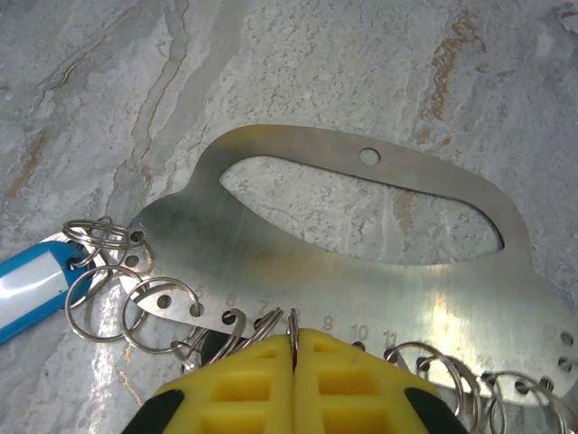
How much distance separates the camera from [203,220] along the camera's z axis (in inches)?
4.78

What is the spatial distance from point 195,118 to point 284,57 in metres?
0.049

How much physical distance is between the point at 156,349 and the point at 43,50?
13.2 centimetres

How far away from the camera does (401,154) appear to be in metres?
0.138

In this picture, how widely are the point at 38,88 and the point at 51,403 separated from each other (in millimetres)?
115

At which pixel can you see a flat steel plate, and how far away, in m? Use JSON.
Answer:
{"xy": [361, 272], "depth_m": 0.119}

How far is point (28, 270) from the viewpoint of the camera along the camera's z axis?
0.106 meters

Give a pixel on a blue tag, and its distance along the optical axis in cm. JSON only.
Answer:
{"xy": [27, 289], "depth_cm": 10.4}

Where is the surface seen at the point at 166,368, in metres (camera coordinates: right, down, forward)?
(-0.037, 0.045, 0.104)

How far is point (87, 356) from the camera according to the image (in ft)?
0.340

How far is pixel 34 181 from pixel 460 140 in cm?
16.2

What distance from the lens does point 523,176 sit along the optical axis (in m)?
0.139

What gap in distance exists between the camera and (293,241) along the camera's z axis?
0.121 m

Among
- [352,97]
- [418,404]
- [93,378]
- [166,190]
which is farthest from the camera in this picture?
[352,97]

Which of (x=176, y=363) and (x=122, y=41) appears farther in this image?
(x=122, y=41)

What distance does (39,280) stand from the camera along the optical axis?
0.106m

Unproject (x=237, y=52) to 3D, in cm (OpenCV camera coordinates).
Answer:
(-2.3, -7.1, 15.2)

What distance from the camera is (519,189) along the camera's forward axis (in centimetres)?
13.6

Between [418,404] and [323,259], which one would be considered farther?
[323,259]
